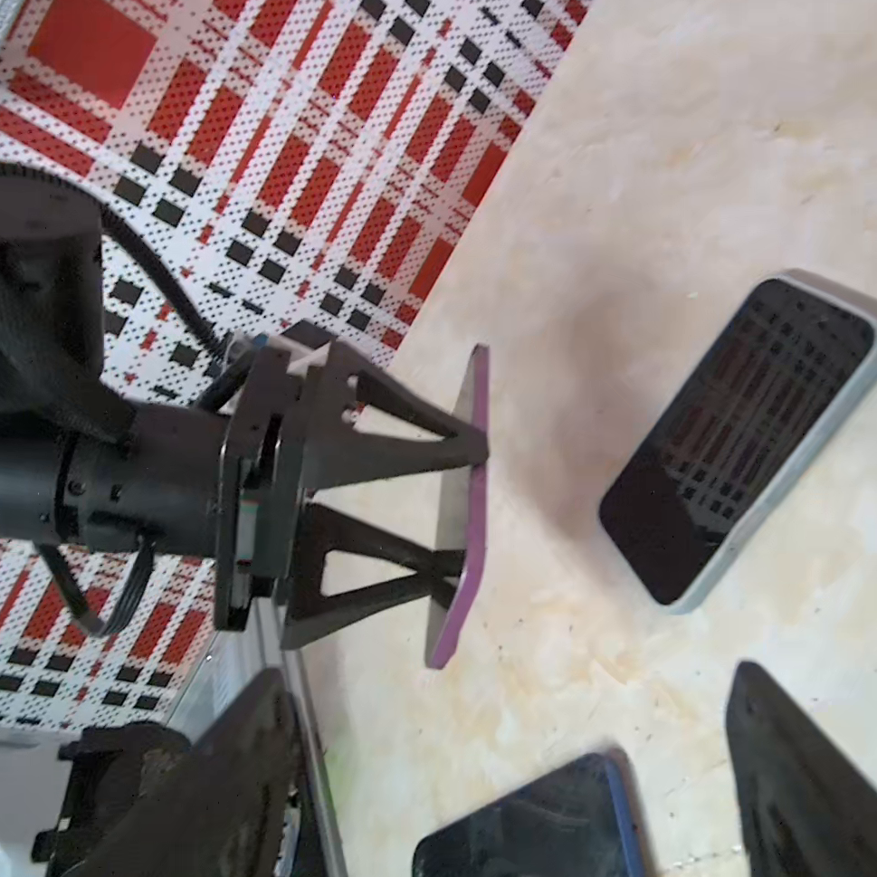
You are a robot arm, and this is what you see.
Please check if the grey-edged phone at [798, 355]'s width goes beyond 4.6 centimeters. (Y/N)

Y

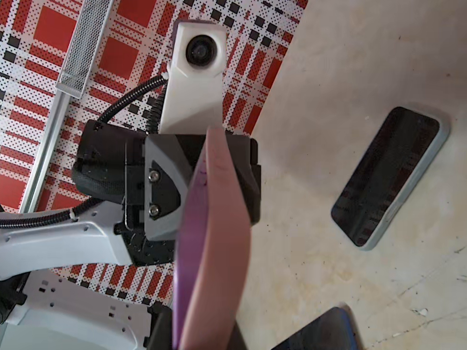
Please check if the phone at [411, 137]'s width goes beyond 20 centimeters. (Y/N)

N

